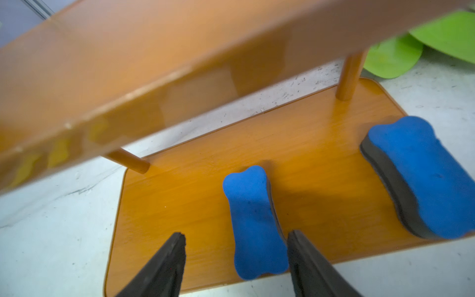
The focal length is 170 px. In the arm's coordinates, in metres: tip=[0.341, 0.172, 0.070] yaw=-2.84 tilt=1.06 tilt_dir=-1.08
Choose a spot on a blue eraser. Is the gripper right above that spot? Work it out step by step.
Blue eraser: at (253, 218)
Going straight down, the gripper lands at: (246, 243)
Offset right in the image ≈ 0.006 m
Offset up in the image ≈ 0.015 m
Image right, in the arm's axes = (cos(yaw), sin(yaw)) = (cos(-2.84), sin(-2.84)) = (-0.955, -0.297)
Image up, in the arm's axes = (-sin(yaw), cos(yaw)) = (0.297, -0.955)
Move = offset right * image right + offset up * image up = 0.006 * (-0.955, -0.297) + 0.015 * (0.297, -0.955) = (-0.001, -0.016) m
Target = tip + move = (0.341, 0.172) + (-0.001, -0.016) = (0.340, 0.156) m
Length of the move = sqrt((-0.001)^2 + (-0.016)^2) = 0.016 m
Lined up (within 0.02 m)? 0.016 < 0.02, so yes
